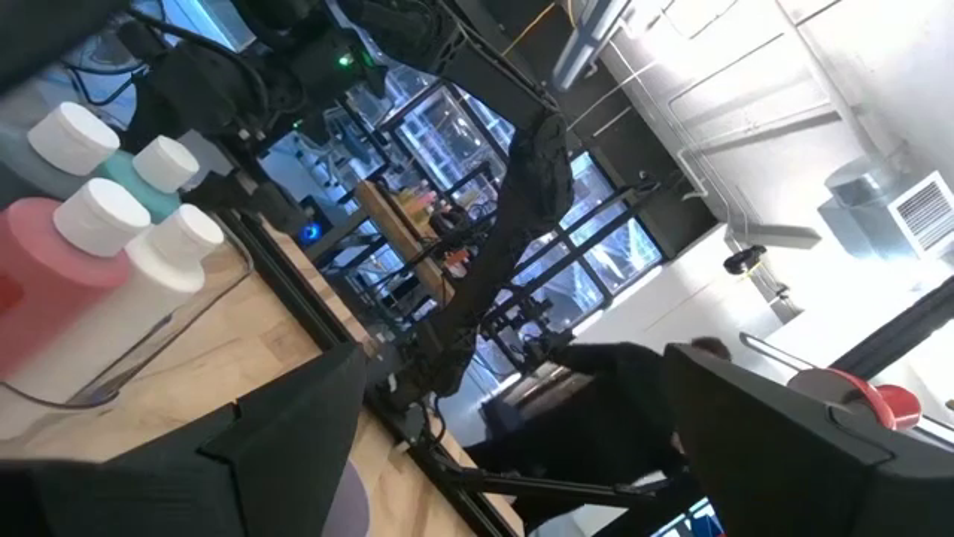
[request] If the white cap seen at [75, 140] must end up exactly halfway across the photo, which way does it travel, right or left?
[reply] Right
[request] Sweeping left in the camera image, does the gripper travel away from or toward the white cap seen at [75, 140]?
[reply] Toward
